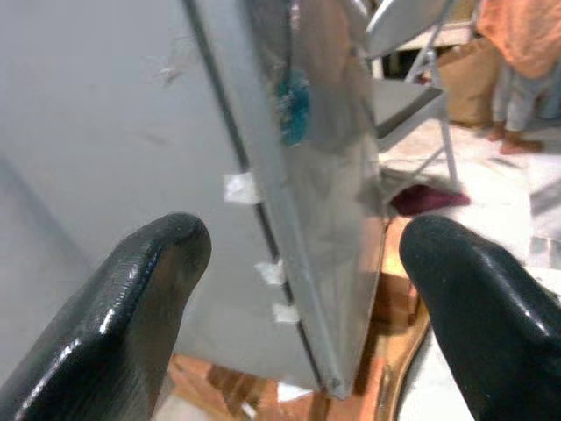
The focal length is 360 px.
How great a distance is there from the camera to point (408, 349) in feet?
2.841

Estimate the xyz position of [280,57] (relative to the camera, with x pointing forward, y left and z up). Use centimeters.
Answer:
(33.5, 0.3, 14.4)

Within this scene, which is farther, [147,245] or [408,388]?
[408,388]

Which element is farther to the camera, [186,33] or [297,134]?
[297,134]

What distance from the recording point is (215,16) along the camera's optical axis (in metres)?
0.267

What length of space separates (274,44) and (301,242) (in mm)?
206

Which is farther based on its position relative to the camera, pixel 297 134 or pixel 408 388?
pixel 408 388

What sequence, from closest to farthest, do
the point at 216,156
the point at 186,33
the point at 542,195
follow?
1. the point at 186,33
2. the point at 216,156
3. the point at 542,195

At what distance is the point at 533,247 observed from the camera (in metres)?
1.092

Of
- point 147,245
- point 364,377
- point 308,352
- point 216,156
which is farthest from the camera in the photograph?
point 364,377

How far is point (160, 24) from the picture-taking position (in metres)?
0.276

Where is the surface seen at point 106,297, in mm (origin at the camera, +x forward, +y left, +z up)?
(61, 31, -15)

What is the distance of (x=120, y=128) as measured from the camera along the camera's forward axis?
37.1 centimetres

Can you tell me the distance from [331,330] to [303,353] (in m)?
0.063

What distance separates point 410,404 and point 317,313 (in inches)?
20.09

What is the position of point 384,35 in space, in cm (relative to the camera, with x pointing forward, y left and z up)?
(84.6, -23.8, 41.7)

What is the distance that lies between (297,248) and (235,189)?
0.334 ft

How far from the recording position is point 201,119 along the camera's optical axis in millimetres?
323

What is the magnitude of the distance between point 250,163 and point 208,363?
57.2 centimetres

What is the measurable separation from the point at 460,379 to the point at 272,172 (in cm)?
28.4

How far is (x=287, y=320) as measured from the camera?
0.502 m

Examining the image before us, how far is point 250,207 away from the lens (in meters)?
0.374

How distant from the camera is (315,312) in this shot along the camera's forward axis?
0.481m
